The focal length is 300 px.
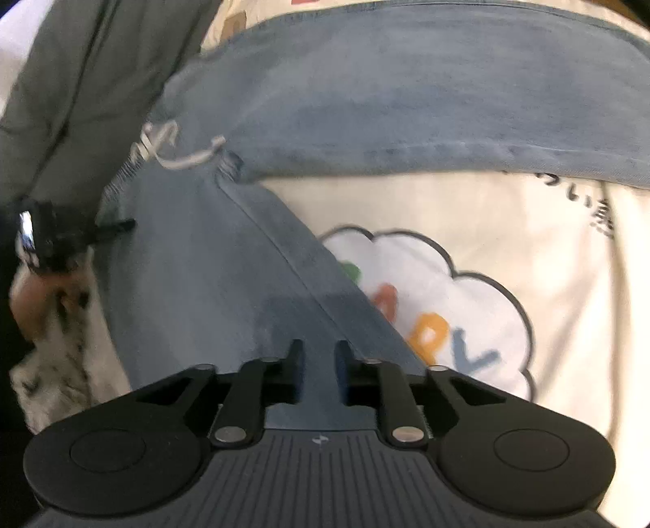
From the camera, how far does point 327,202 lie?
0.242 meters

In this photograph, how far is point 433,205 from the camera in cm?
19.7

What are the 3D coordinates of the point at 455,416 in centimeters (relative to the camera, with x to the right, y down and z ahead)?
(3.1, 3.4, 6.3)

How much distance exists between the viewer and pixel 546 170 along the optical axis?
156 mm

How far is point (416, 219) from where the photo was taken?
201 millimetres

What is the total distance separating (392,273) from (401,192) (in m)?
0.063

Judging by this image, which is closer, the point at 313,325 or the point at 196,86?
the point at 313,325

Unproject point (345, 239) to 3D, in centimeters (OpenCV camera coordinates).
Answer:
(1.5, -2.9, 22.2)

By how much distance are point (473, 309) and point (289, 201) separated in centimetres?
17.8

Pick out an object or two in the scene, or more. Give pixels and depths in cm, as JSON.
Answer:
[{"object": "cream bedsheet", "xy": [549, 252], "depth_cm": 14.7}, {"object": "trousers", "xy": [366, 94], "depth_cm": 25.9}]

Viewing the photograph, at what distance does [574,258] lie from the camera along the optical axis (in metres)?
0.137

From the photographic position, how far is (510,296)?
0.154 metres

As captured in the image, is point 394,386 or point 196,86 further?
point 196,86

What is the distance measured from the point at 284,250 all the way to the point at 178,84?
47.2cm

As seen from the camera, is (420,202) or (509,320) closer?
(509,320)

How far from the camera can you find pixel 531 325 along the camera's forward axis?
14.3 cm

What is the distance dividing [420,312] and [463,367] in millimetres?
44

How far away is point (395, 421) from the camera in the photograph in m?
0.062
